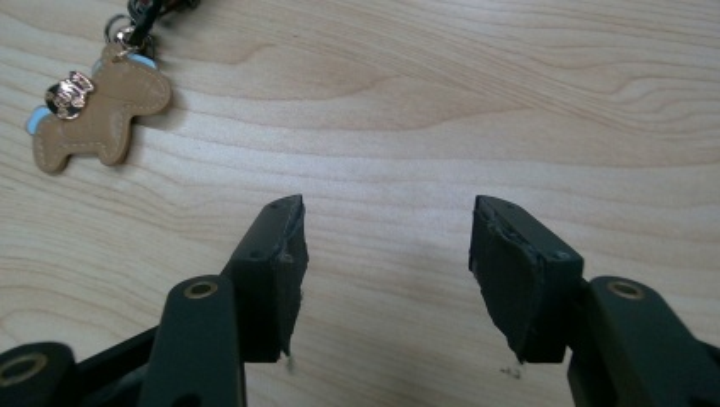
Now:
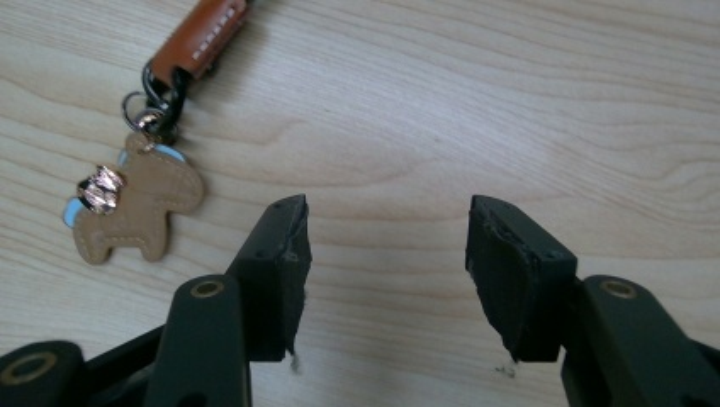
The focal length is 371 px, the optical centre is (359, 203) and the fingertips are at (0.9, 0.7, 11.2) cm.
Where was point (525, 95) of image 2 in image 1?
[478, 24]
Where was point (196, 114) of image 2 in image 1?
[173, 40]
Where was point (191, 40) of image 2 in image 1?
out of view
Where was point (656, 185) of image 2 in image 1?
[612, 99]
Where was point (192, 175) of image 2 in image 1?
[162, 81]
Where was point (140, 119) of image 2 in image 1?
[119, 31]
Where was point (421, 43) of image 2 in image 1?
out of view
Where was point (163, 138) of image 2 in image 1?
[138, 47]
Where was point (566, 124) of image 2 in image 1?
[519, 47]
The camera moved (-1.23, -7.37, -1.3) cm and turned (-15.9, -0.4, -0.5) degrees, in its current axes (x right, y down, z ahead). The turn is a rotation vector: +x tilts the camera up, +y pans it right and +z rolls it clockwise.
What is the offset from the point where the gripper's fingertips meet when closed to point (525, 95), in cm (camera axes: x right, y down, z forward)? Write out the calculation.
Same point in image 1: (478, 24)
Lens distortion: small
Corrected for the turn = (478, 24) rotated by (15.9, 0.4, 0.5) degrees = (508, -126)
Parallax in y = -126 − 95 = -221 px
Pixels from centre = -126 − 203 = -329 px
Depth = (focal length × move down − pixels from centre × move ahead) / parallax = (371 × (-7.37) − (-329) × (-1.3)) / (-221) = (-2734.27 − 427.7) / (-221) = -3161.97 / (-221) = 14.3 cm
Right of the camera = (x − centre x) × depth / focal length = (525 − 359) × 14.3 / 371 = 6.4 cm
Down from the camera = (y − centre y) × depth / focal length = (95 − 203) × 14.3 / 371 = -4.2 cm
Offset = (right, down, depth) − fingertips = (6.4, -4.2, 14.3) − (0.9, 0.7, 11.2) = (5.5, -4.9, 3.1) cm
Is that point where the fingertips would close? no
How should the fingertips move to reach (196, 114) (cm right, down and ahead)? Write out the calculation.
Same point in image 1: (173, 40)
Lens distortion: small
Corrected for the turn = (173, 40) rotated by (15.9, 0.4, 0.5) degrees = (144, -105)
Parallax in y = -105 − 114 = -219 px
Pixels from centre = -105 − 203 = -308 px
Depth = (focal length × move down − pixels from centre × move ahead) / parallax = (371 × (-7.37) − (-308) × (-1.3)) / (-219) = (-2734.27 − 400.4) / (-219) = -3134.67 / (-219) = 14.3 cm
Right of the camera = (x − centre x) × depth / focal length = (196 − 359) × 14.3 / 371 = -6.3 cm
Down from the camera = (y − centre y) × depth / focal length = (114 − 203) × 14.3 / 371 = -3.4 cm
Offset = (right, down, depth) − fingertips = (-6.3, -3.4, 14.3) − (0.9, 0.7, 11.2) = (-7.2, -4.1, 3.1) cm
Is that point where the fingertips would close? no
